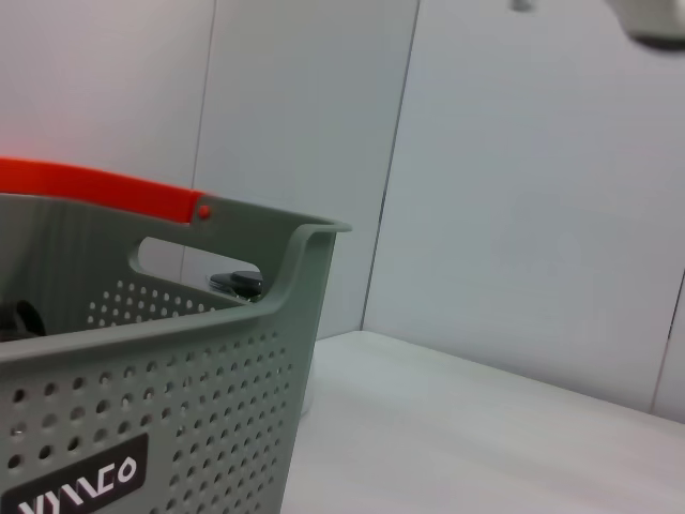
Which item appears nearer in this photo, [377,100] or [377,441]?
[377,441]

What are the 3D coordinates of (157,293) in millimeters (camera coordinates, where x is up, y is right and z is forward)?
(-22, -121, 447)

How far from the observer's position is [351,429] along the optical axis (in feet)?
1.920

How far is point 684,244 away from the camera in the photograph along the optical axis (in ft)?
2.571

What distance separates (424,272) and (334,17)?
0.369m

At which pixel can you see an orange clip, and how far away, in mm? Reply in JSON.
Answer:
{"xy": [97, 183], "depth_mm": 462}

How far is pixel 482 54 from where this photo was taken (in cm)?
86.9

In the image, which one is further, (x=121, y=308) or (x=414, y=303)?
(x=414, y=303)

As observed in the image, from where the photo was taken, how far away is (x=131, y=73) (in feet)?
1.700

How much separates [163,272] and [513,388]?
1.473 feet

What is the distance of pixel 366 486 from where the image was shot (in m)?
0.483

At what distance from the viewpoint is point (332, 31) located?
73.5 cm

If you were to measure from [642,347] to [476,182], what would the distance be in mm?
292

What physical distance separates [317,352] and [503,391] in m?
0.228

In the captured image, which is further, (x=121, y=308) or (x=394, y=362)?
(x=394, y=362)

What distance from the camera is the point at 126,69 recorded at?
0.514 metres

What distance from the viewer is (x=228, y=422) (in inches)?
11.45

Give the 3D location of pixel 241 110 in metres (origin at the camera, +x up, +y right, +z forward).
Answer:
(0.146, -0.092, 0.635)
